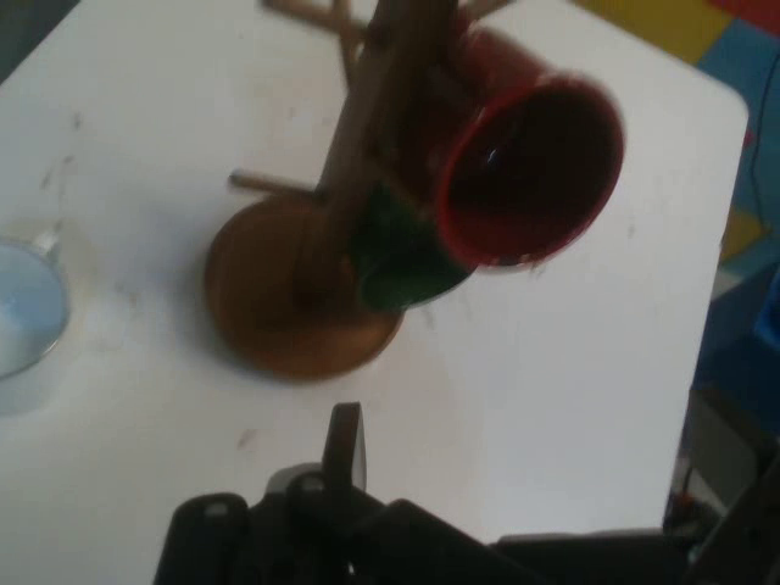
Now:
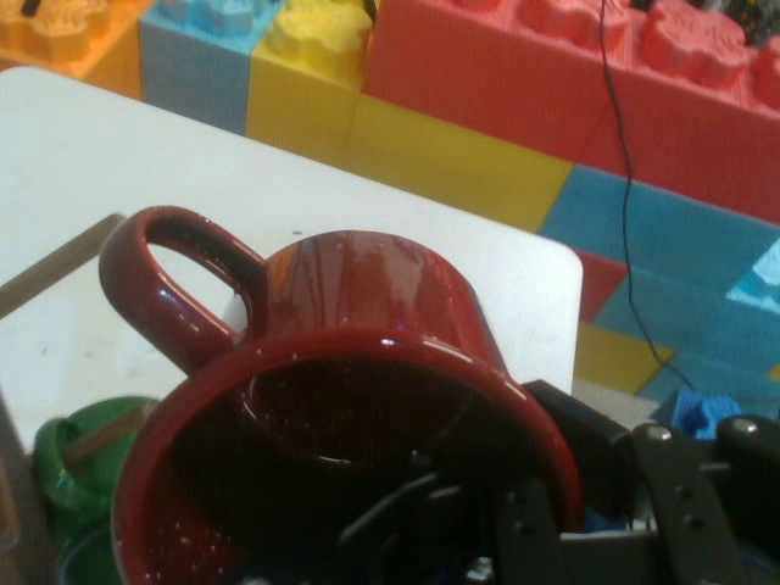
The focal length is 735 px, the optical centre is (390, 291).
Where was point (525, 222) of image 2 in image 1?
hidden
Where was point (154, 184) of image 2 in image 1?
out of view
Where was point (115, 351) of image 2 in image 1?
hidden
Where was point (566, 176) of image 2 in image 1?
[722, 34]
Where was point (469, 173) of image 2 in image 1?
[626, 17]
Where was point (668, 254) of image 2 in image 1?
out of view
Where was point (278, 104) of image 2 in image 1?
out of view
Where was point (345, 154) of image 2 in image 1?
out of view
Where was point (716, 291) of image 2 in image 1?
out of view
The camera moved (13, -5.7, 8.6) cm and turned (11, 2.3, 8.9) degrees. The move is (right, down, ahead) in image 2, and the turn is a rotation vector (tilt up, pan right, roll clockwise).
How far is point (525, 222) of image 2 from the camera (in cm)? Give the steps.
Match in image 1: hidden, so can't triangulate
Estimated depth ≈ 107.4 cm
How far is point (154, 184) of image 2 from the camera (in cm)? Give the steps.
Match in image 1: out of view, so can't triangulate
Estimated depth ≈ 66.1 cm
